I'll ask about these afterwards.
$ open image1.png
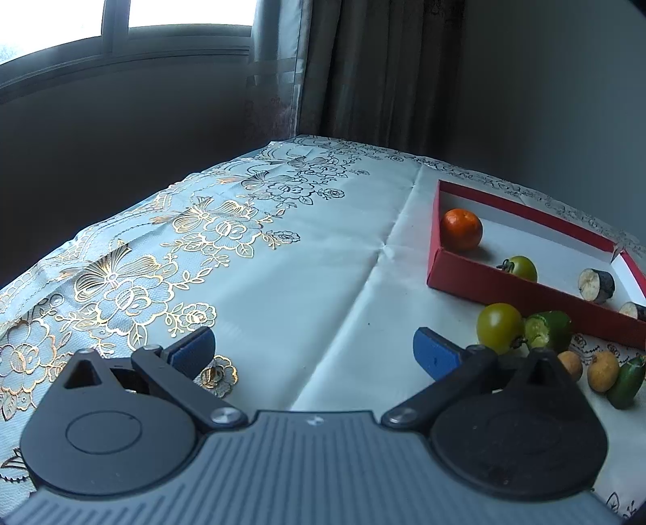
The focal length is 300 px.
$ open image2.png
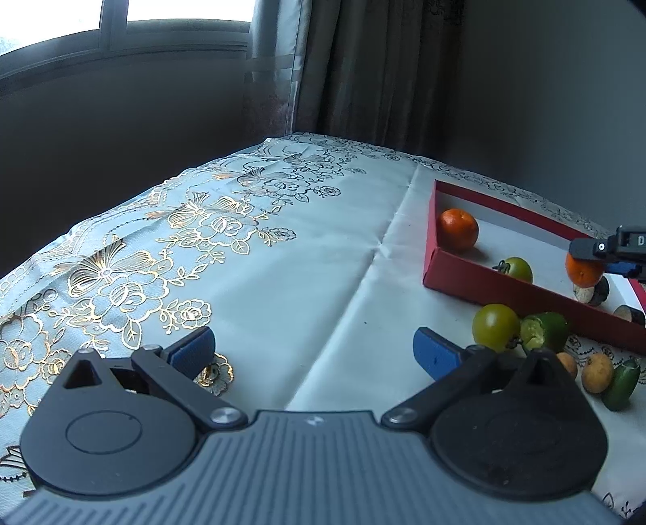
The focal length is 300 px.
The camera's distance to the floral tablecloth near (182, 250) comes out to 231 millimetres.
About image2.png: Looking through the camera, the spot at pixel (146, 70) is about 533 millimetres away.
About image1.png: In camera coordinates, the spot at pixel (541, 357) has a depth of 77 millimetres.
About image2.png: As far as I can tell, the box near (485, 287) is 201 millimetres from the camera.
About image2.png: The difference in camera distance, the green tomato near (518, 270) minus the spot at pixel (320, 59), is -408 millimetres.
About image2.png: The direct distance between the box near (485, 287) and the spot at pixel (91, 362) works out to 239 millimetres.
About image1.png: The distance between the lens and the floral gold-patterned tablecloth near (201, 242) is 252 millimetres.
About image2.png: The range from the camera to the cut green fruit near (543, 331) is 157 millimetres.
